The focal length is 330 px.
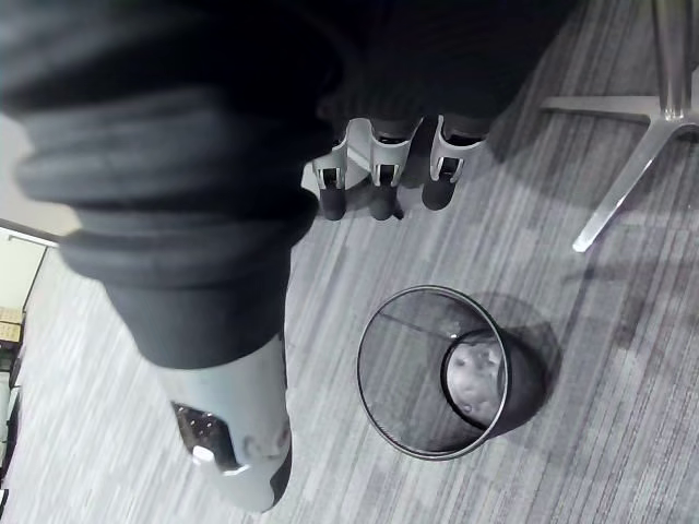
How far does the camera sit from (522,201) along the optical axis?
67.7 centimetres

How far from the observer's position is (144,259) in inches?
1.75

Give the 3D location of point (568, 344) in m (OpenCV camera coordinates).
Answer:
(0.386, 0.122, 0.560)

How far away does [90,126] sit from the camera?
38mm

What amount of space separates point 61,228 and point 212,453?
1.79m

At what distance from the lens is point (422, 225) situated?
2.706ft

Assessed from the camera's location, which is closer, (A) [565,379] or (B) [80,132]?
(B) [80,132]

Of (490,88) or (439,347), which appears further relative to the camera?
(439,347)

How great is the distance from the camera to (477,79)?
6.8 cm

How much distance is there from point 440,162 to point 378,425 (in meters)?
0.43

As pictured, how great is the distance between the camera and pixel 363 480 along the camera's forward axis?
0.74 meters

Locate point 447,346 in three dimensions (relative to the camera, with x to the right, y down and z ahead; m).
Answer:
(0.212, 0.148, 0.657)

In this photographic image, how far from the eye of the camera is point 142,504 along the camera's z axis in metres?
1.42

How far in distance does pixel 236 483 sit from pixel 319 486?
892 mm

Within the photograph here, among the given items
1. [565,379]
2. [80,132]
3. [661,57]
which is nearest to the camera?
[80,132]

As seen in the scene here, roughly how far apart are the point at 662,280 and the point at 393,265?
0.50m

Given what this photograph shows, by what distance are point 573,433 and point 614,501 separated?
0.10 metres

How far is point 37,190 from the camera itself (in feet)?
0.14

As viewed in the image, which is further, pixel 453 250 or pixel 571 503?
pixel 453 250

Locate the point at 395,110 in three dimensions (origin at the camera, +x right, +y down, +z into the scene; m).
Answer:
(0.012, -0.036, 0.072)

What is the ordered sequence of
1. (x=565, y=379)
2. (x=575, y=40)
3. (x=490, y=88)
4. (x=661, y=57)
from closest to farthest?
(x=490, y=88)
(x=661, y=57)
(x=565, y=379)
(x=575, y=40)

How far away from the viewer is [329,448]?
82.7 cm

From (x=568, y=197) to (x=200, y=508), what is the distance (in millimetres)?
1410
